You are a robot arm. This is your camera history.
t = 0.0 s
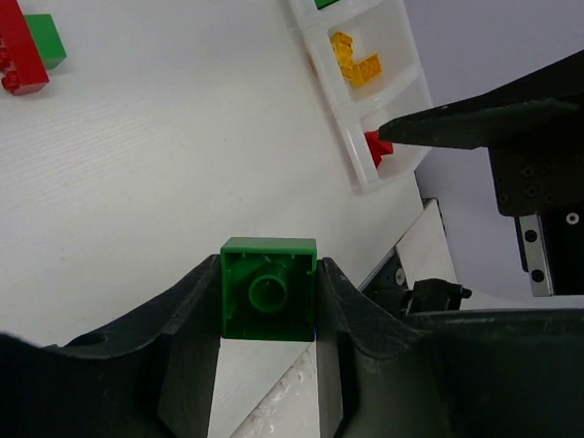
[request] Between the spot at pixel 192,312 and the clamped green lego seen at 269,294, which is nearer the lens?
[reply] The spot at pixel 192,312 is in front.
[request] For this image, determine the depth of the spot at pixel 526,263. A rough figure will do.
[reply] Roughly 21 cm from the viewpoint.
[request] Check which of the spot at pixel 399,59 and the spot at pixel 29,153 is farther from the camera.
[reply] the spot at pixel 399,59
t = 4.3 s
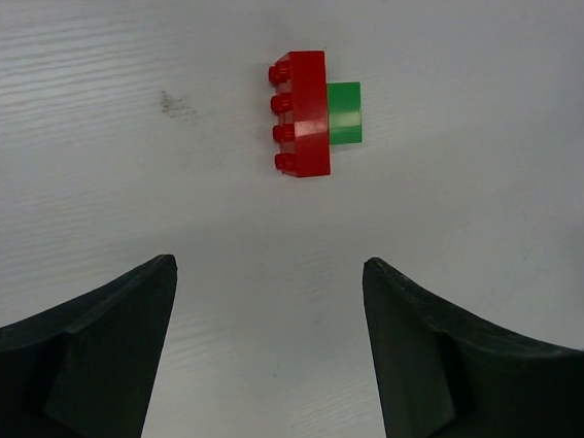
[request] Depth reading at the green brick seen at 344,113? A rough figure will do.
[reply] Around 21 cm.
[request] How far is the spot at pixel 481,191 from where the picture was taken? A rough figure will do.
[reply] Its depth is about 28 cm.
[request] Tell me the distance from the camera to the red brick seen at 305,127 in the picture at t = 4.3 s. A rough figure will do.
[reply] Maybe 20 cm.
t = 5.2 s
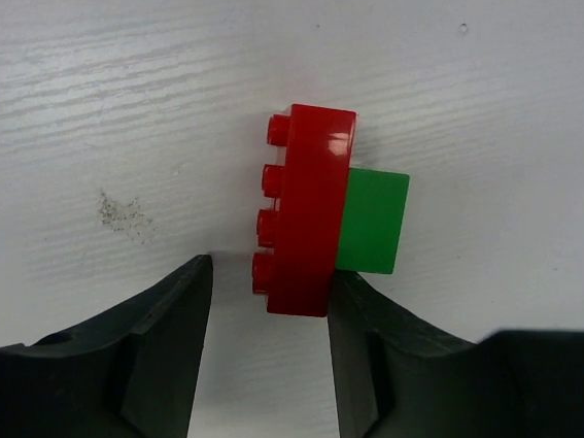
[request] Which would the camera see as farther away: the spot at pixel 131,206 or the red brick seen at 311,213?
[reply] The spot at pixel 131,206 is farther.
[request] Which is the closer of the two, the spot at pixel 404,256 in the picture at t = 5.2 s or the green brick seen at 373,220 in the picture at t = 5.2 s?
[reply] The closer one is the green brick seen at 373,220 in the picture at t = 5.2 s.
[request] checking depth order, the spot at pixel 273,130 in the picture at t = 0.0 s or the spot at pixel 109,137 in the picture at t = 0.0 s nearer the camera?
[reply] It's the spot at pixel 109,137 in the picture at t = 0.0 s.
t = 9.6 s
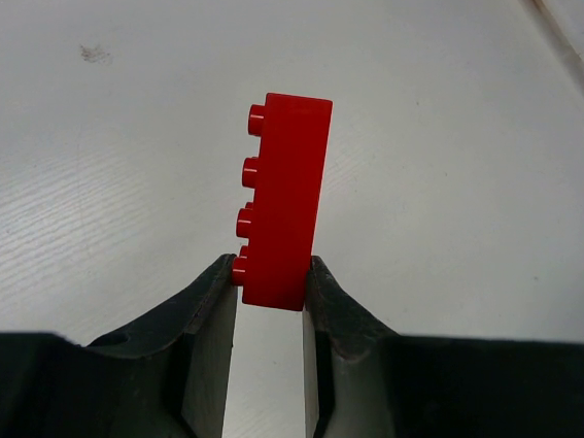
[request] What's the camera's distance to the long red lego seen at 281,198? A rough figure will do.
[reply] It's about 12 cm away.
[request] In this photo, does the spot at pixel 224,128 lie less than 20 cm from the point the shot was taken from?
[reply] No.
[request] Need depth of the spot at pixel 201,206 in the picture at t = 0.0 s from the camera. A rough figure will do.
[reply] It's about 42 cm away.
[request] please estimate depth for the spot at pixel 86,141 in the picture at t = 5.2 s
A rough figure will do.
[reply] The depth is 13 cm.
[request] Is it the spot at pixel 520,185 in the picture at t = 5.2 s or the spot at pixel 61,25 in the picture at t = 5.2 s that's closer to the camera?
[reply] The spot at pixel 61,25 in the picture at t = 5.2 s is in front.
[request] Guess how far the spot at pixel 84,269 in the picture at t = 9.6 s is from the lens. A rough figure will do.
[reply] Roughly 27 cm.
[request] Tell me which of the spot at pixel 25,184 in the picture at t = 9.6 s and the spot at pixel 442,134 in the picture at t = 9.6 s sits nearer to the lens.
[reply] The closer one is the spot at pixel 25,184 in the picture at t = 9.6 s.
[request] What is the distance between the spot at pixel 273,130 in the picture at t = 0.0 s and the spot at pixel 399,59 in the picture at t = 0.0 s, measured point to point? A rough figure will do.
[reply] Estimated: 26 cm.
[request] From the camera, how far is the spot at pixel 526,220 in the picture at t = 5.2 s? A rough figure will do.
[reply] It's 16 cm away.
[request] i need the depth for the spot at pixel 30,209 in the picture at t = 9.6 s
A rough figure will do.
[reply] That's 26 cm.
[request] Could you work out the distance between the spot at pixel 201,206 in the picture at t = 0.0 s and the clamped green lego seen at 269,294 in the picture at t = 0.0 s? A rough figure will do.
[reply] It's about 30 cm.
